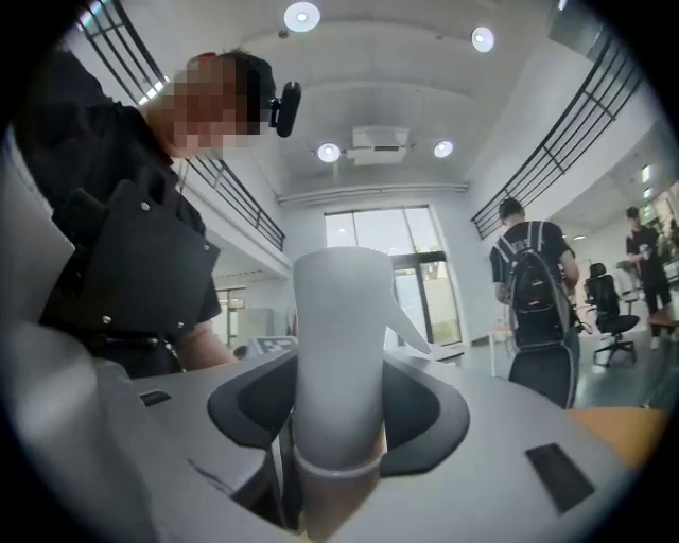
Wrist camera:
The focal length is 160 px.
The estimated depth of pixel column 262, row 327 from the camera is 4.801 m.
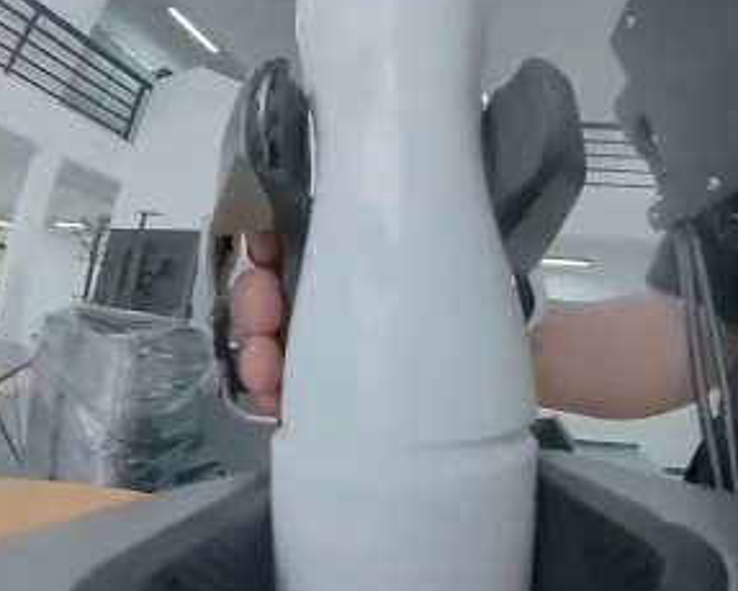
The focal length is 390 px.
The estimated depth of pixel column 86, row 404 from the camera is 1.582 m.
